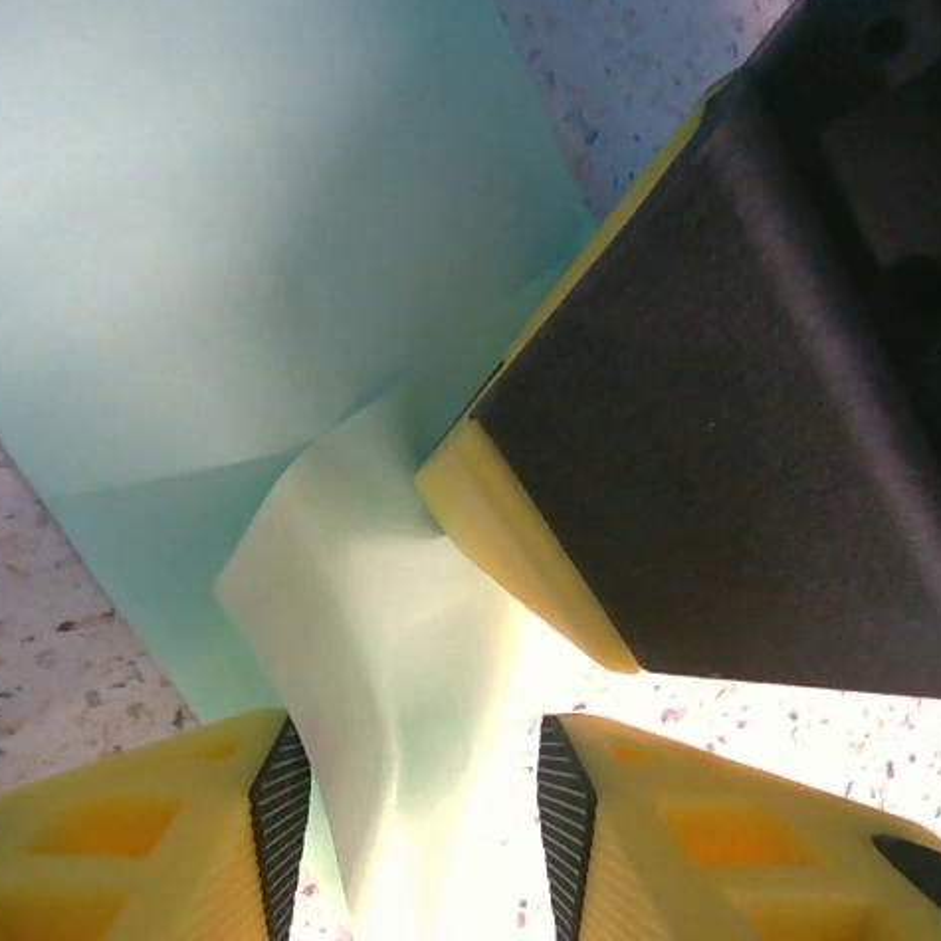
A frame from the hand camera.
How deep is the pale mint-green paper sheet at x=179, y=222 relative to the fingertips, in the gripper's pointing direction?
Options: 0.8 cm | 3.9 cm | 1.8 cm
3.9 cm
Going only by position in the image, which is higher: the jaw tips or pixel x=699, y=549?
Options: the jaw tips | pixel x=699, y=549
pixel x=699, y=549
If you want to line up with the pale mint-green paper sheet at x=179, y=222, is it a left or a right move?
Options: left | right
left
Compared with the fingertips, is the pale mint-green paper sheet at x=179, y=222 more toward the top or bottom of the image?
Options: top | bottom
top
